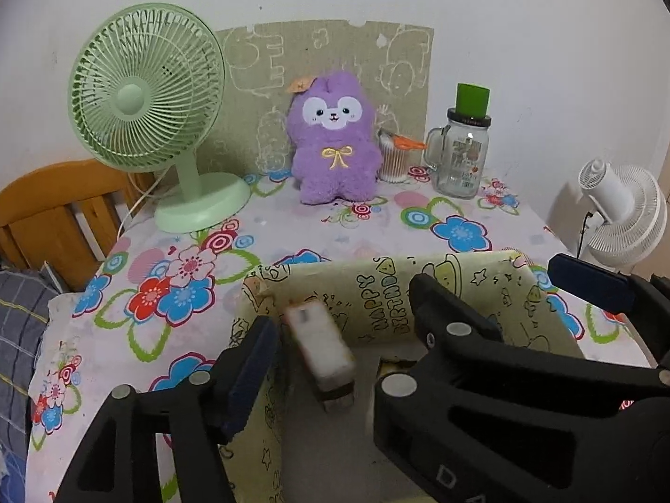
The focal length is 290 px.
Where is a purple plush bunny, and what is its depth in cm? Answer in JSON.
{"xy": [333, 143], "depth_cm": 39.9}
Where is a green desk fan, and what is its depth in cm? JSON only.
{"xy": [147, 105], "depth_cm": 22.8}
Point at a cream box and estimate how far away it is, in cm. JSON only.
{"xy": [467, 289], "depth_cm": 20.3}
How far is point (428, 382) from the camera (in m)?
0.062
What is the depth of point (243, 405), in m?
0.076
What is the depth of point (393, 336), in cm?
22.1
